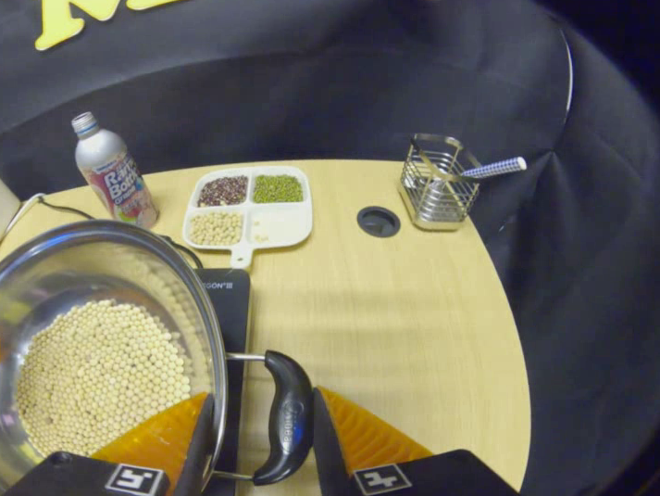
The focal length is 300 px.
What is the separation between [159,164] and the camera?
0.52 m

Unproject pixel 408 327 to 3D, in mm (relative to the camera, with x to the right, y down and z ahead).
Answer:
(82, 86, 283)

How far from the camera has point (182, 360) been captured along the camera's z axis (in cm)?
17.4

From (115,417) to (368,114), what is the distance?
61.3 cm

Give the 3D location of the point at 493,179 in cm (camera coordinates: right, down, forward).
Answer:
(42.5, -20.3, 65.6)

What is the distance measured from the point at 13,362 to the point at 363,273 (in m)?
0.37

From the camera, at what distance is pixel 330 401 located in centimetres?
12.5

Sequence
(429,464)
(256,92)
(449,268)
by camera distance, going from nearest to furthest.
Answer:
(429,464)
(449,268)
(256,92)

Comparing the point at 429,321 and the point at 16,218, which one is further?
the point at 16,218

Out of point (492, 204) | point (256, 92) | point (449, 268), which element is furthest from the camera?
point (492, 204)

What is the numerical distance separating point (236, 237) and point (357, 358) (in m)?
0.20

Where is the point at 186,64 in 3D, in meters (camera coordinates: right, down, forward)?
(-0.207, -0.364, 0.371)

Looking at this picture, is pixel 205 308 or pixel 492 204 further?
pixel 492 204

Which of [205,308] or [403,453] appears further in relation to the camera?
[205,308]

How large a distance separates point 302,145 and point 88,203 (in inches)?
16.47

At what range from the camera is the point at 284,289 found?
0.984 feet

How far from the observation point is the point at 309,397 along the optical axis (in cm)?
13.2

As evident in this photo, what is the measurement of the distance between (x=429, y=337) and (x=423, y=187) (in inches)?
7.88

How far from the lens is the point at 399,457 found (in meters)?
0.08

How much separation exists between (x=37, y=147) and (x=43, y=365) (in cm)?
58.0

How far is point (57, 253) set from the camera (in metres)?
0.16

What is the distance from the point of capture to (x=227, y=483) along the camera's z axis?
0.444 ft

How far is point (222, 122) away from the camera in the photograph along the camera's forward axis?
0.48 meters
